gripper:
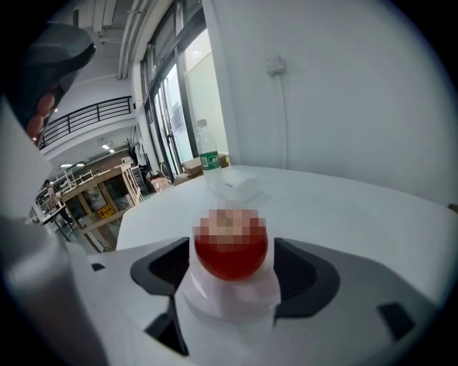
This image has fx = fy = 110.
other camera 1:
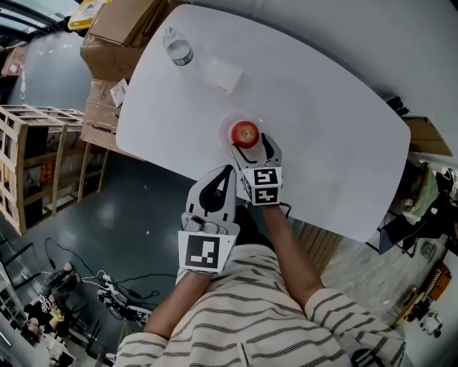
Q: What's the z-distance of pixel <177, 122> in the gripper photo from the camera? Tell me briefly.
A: It's 1564 mm away.
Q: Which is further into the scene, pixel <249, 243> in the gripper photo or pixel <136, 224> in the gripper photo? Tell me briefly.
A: Pixel <136, 224> in the gripper photo is farther.
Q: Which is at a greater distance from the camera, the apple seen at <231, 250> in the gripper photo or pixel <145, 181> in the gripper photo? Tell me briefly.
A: Pixel <145, 181> in the gripper photo is farther.
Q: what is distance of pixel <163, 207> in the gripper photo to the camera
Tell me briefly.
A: Estimated at 307 mm.
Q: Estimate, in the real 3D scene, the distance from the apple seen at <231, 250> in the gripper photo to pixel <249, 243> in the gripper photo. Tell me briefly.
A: Straight line: 12 mm.
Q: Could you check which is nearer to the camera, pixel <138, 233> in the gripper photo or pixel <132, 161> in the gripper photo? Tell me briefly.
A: Pixel <138, 233> in the gripper photo.
